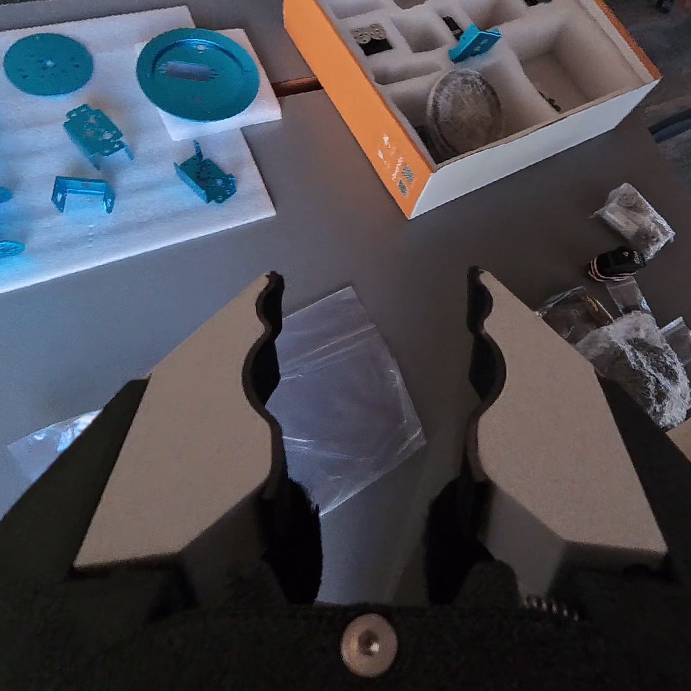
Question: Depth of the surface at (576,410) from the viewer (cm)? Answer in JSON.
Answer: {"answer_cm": 8.2}

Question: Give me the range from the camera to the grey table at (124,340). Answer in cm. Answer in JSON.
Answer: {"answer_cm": 43.7}

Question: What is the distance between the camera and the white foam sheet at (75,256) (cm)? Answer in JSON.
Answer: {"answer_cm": 44.6}

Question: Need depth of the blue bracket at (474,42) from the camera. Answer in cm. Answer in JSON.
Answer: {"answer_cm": 46.3}

